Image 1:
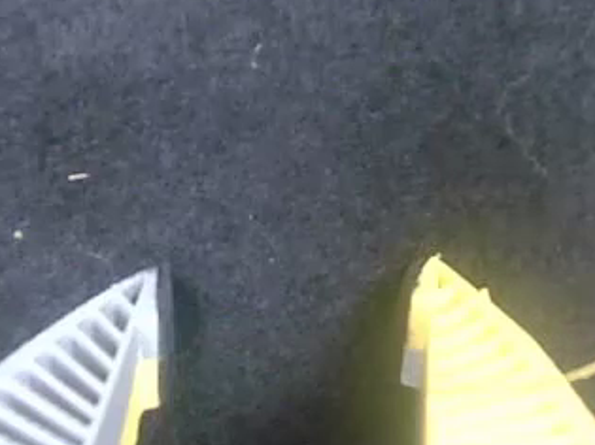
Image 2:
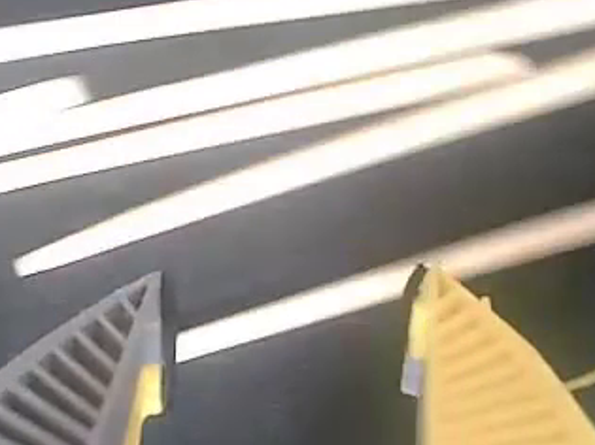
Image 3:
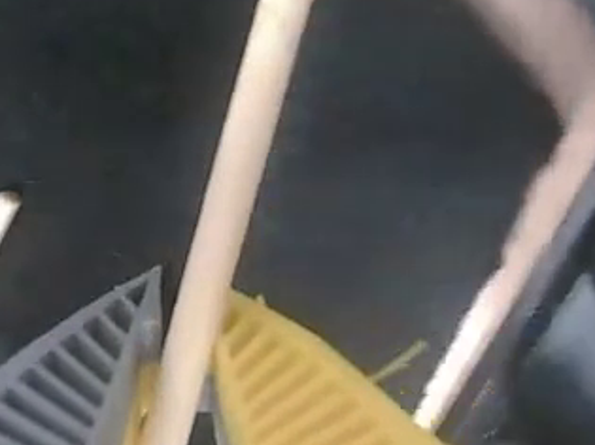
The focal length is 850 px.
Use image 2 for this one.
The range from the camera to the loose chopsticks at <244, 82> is 183mm.
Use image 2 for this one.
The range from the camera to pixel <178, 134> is 188mm.
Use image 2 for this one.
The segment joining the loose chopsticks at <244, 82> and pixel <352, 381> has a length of 81mm.
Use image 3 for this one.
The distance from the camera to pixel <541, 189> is 161mm.
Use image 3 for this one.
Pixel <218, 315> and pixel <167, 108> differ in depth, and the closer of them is pixel <218, 315>.
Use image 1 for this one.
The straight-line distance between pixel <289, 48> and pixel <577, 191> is 62mm.
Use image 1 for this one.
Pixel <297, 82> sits 159mm from the camera.
